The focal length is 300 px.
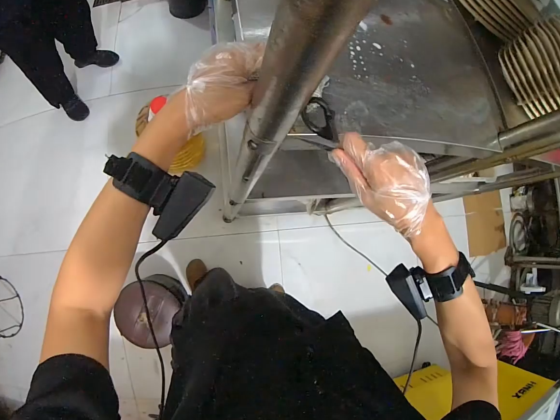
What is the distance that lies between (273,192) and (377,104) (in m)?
0.430

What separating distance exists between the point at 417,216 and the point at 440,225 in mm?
38

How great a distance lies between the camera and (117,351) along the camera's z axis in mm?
1103

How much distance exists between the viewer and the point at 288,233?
138.3 centimetres

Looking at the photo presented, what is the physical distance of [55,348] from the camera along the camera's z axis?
0.169 m

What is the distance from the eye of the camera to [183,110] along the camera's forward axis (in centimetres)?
24.8

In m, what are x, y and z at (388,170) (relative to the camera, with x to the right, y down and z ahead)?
(0.107, -0.040, 0.278)

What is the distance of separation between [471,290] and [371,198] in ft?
0.512

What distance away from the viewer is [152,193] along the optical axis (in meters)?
0.256

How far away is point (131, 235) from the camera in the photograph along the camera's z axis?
25.0 cm

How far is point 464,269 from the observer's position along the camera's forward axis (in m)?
0.282

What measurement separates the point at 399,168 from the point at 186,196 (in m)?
0.209

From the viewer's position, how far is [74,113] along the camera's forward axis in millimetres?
1171

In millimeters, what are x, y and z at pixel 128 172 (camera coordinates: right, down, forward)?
(-131, -36, 235)

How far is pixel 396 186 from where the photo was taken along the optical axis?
0.922 ft

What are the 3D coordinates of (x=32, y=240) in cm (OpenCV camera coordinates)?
(-122.5, 12.0, 109.6)
